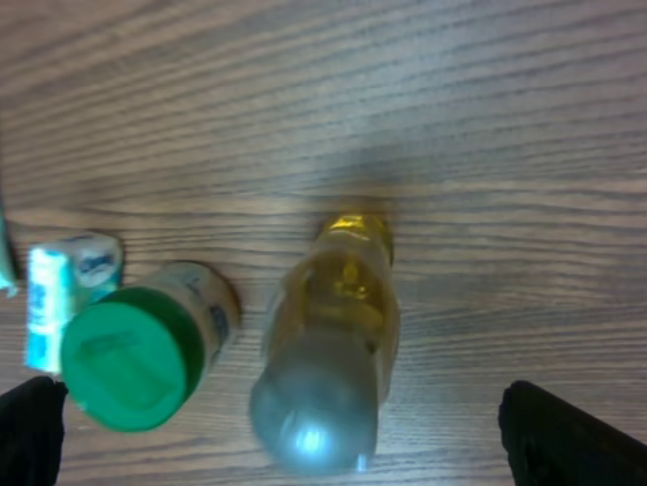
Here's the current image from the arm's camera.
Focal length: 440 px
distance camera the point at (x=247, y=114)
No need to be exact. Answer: The point at (x=247, y=114) sits about 25cm away.
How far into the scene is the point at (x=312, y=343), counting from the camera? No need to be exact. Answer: It's 11cm away.
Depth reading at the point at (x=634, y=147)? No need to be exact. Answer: Roughly 23cm.
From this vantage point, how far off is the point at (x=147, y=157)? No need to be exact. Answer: Depth: 26cm.
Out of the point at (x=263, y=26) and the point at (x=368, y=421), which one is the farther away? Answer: The point at (x=263, y=26) sits farther back.
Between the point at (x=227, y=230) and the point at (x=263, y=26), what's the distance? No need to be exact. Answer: 12cm or so.
